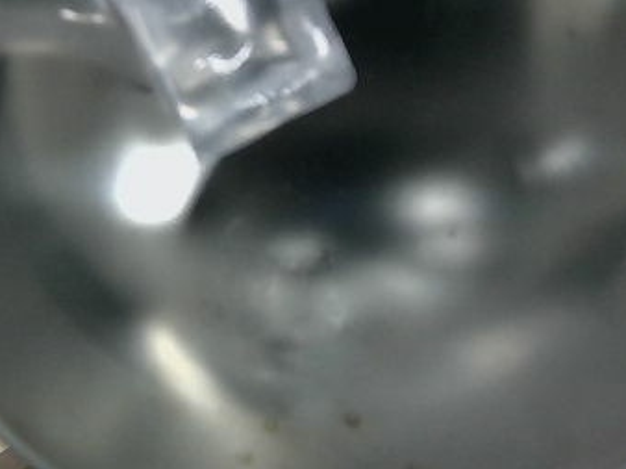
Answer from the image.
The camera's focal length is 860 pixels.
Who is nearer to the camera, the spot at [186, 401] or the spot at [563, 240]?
spot at [186, 401]

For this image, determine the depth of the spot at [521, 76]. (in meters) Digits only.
0.172

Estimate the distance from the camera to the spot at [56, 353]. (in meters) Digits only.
0.129

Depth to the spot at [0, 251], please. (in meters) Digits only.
0.135

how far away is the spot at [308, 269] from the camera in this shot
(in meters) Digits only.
0.161

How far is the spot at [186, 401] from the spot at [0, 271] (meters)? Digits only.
0.036

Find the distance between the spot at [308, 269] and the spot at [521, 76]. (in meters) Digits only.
0.057

